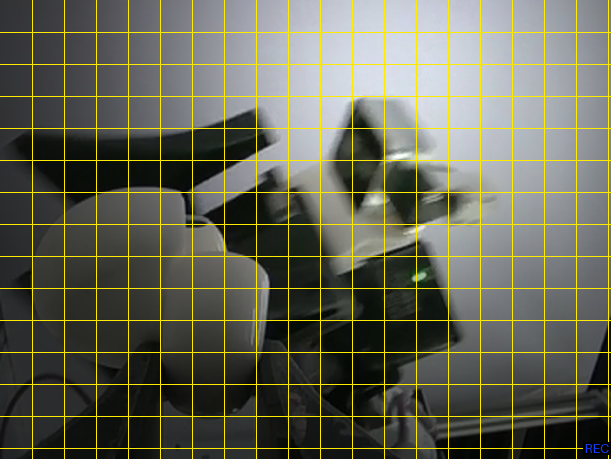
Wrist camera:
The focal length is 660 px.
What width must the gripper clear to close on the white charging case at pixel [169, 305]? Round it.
0.02m
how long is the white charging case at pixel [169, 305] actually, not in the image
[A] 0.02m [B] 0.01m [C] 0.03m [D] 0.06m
[C] 0.03m
